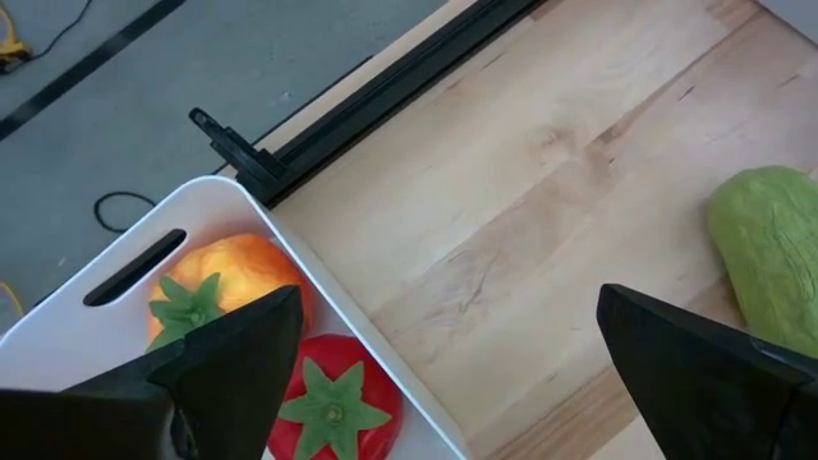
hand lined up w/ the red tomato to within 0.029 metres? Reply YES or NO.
NO
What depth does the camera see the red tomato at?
It's 0.182 metres away.
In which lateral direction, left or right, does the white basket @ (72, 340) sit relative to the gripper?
For the white basket, it's left.
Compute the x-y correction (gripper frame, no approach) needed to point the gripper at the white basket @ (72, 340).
It's 0.175 metres left and 0.060 metres down.
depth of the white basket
Its depth is about 0.197 metres.
